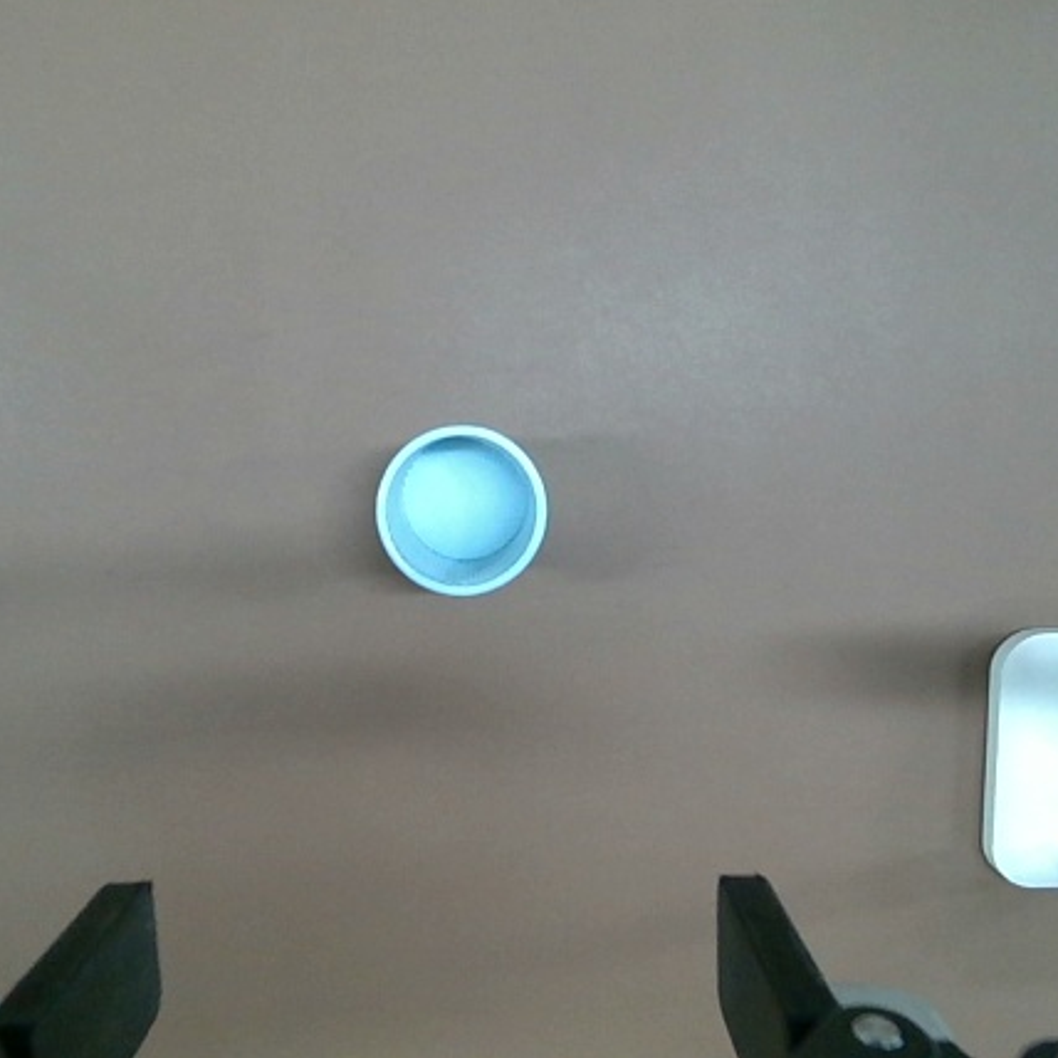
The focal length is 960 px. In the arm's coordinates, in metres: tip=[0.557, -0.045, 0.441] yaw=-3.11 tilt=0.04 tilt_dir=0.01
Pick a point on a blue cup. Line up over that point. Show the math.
Blue cup: pixel (463, 510)
Going straight down, the gripper lands at: (497, 588)
Error right in the picture ~ -0.024 m
Error up in the picture ~ 0.035 m
Picture right, in the arm's axes = (cos(yaw), sin(yaw)) = (cos(-3.11), sin(-3.11)) = (-1.000, -0.032)
Picture up, in the arm's axes = (-sin(yaw), cos(yaw)) = (0.032, -1.000)
Move = error right * picture right + error up * picture up = -0.024 * (-1.000, -0.032) + 0.035 * (0.032, -1.000) = (0.025, -0.034) m
Goal = tip + move = (0.557, -0.045) + (0.025, -0.034) = (0.582, -0.079) m
Length of the move = sqrt(0.025**2 + (-0.034)**2) = 0.042 m
Lined up already (within 0.02 m)? 0.042 >= 0.02, so no
